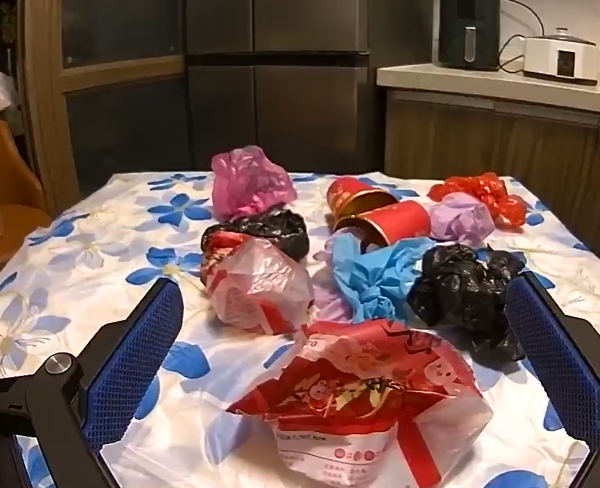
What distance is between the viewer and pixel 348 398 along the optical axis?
21.4 centimetres

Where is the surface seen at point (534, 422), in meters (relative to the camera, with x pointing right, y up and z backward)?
(0.166, -0.143, -0.236)

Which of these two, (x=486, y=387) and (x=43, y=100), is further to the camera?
(x=43, y=100)

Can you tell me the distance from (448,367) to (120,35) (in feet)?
4.60

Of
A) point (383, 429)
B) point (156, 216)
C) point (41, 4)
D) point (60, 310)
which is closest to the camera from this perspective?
point (383, 429)

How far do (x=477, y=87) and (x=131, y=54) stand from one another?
45.58 inches

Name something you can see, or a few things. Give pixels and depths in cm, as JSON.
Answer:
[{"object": "blue-flowered cloth", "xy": [104, 251], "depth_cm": 43.1}, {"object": "lilac bag", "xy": [461, 216], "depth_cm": 42.4}, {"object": "orange chair", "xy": [24, 221], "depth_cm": 95.3}, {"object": "blue bag", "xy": [376, 277], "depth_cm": 32.8}, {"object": "black bag", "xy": [467, 297], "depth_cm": 28.9}, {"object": "pink bag", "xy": [250, 180], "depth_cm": 49.7}]

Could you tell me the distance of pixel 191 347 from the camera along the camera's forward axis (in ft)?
1.00

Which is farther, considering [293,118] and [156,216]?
[293,118]

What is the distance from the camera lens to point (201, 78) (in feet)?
4.26

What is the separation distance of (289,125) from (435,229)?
32.16 inches

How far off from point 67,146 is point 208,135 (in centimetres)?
52.6

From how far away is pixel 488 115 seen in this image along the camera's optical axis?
3.063 feet

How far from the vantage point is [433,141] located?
3.473 feet

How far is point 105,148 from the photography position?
48.55 inches

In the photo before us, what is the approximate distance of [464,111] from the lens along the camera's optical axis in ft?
3.18

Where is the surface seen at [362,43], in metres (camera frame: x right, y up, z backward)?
(0.161, 0.530, -0.945)

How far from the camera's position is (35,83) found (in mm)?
924
